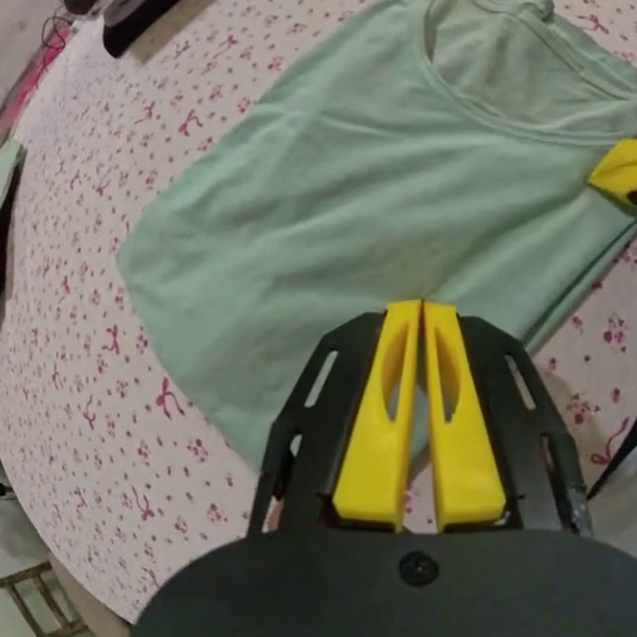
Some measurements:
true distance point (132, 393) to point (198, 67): 346 millimetres
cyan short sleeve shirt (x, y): (395, 181)
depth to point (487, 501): 56 millimetres
